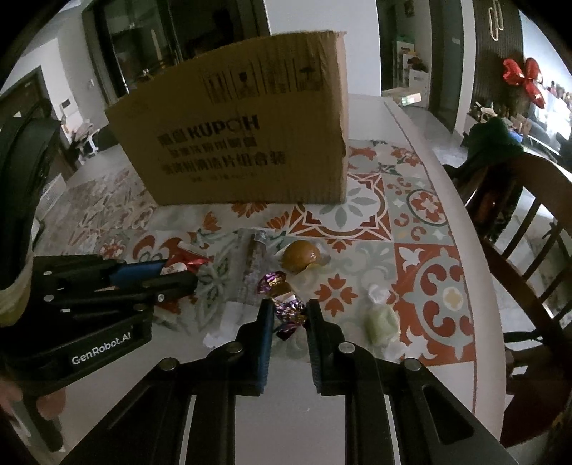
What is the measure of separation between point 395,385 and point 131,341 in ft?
0.340

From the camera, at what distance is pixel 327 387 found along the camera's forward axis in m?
0.061

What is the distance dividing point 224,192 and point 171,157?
0.067 m

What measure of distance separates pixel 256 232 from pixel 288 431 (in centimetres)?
14.6

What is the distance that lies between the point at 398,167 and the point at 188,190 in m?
0.242

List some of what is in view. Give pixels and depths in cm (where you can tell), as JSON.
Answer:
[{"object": "pale green wrapped sweet", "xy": [381, 320], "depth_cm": 12.1}, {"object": "wooden chair", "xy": [529, 229]}, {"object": "purple-and-gold wrapped candy", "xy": [284, 298], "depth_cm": 11.8}]

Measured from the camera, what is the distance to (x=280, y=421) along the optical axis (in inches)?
3.94

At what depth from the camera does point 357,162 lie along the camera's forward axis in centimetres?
24.3

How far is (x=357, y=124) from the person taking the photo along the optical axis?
31.8 centimetres

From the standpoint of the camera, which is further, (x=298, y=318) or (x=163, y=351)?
(x=163, y=351)

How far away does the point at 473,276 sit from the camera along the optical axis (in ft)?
0.432

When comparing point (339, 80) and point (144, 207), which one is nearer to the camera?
point (339, 80)

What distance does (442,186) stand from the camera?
0.651 ft

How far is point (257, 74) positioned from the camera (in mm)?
110

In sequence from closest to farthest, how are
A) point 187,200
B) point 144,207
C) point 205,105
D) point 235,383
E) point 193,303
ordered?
point 235,383 → point 205,105 → point 193,303 → point 187,200 → point 144,207

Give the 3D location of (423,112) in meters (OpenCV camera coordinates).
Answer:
(1.885, -1.878, 2.242)

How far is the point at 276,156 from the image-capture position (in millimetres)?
166

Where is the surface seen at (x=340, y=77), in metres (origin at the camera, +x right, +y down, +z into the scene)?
(0.033, -0.108, 0.108)
